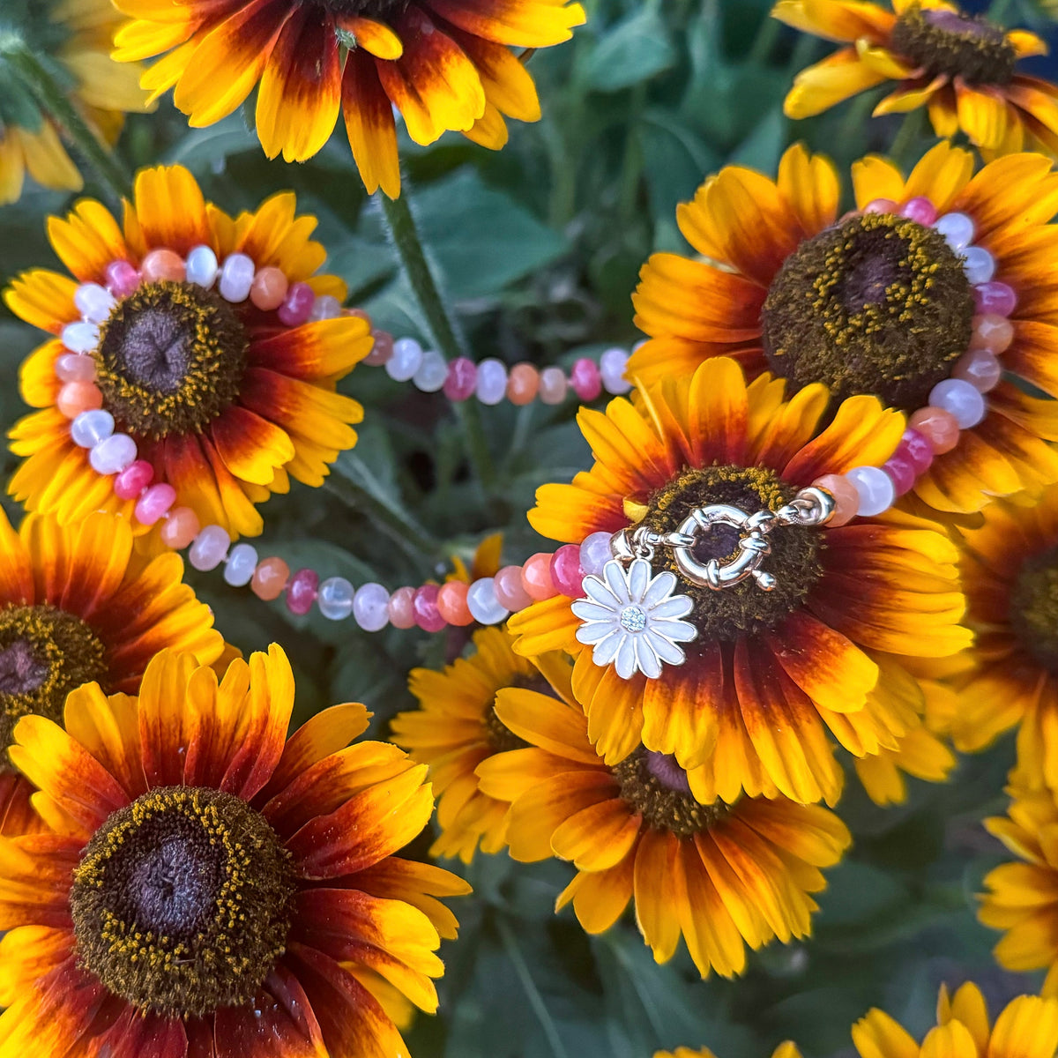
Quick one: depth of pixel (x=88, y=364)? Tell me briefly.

Pixel (x=88, y=364) has a depth from the camera of 196mm.

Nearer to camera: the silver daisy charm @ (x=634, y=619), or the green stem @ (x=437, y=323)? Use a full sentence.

Comparing how far the silver daisy charm @ (x=634, y=619) and the green stem @ (x=437, y=323) are from the camera, the nearer is the silver daisy charm.

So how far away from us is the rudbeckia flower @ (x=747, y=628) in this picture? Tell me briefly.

The rudbeckia flower @ (x=747, y=628) lies at roughly 164mm from the camera.

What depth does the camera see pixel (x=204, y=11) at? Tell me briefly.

The picture puts pixel (x=204, y=11) at a depth of 171mm.

